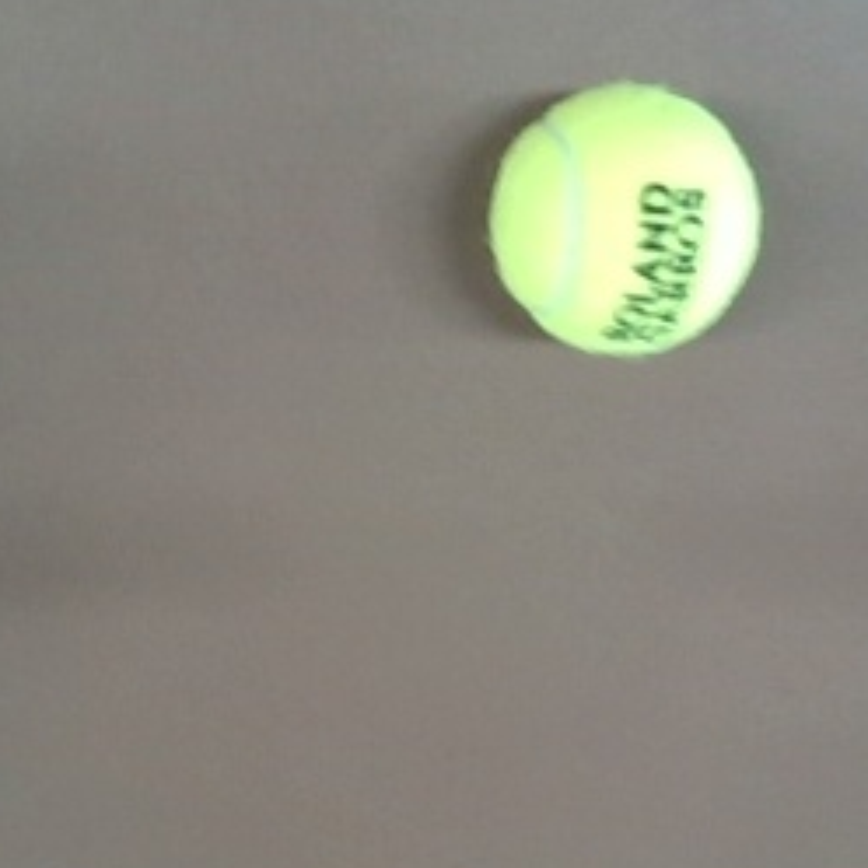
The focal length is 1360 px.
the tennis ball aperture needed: 66 mm
